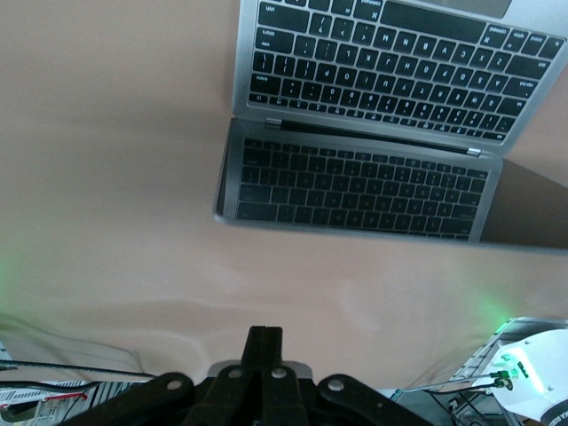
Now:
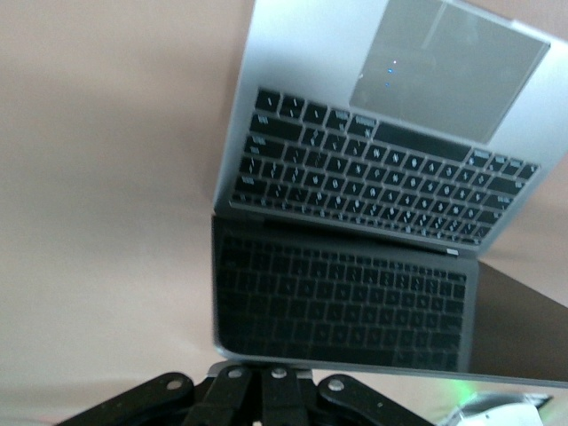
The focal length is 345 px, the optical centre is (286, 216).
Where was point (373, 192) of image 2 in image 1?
[386, 84]
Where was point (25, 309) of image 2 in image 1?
[76, 227]
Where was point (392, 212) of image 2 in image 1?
[407, 105]
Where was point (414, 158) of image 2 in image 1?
[425, 41]
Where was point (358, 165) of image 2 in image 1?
[369, 54]
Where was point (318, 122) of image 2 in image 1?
[324, 9]
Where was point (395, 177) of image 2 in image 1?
[407, 66]
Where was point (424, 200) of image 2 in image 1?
[440, 89]
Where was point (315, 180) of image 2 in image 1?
[326, 74]
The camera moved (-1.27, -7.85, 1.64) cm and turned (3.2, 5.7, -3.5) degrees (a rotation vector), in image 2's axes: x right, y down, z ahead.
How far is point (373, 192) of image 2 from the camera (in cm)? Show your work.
Match in image 1: (386, 84)
Lens distortion: small
Corrected for the turn = (386, 84) rotated by (-3.2, -5.7, 3.5) degrees = (355, 114)
Disparity in y = 114 − 192 = -78 px
Pixels from centre = 114 − 216 = -102 px
Depth = (focal length × move down − pixels from centre × move ahead) ÷ disparity = (345 × (-7.85) − (-102) × 1.64) ÷ (-78) = (-2708.25 − (-167.28)) ÷ (-78) = -2540.97 ÷ (-78) = 32.6 cm
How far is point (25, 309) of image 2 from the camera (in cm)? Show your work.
Match in image 1: (76, 227)
Lens distortion: small
Corrected for the turn = (76, 227) rotated by (-3.2, -5.7, 3.5) degrees = (24, 233)
Disparity in y = 233 − 309 = -76 px
Pixels from centre = 233 − 216 = 17 px
Depth = (focal length × move down − pixels from centre × move ahead) ÷ disparity = (345 × (-7.85) − 17 × 1.64) ÷ (-76) = (-2708.25 − 27.88) ÷ (-76) = -2736.13 ÷ (-76) = 36.0 cm
